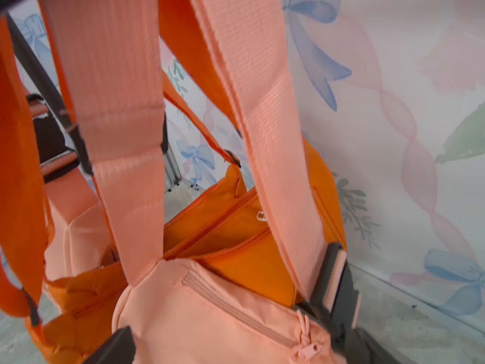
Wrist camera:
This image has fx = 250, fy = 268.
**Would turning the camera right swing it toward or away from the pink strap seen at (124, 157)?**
away from

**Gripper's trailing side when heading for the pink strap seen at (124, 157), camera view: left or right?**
right

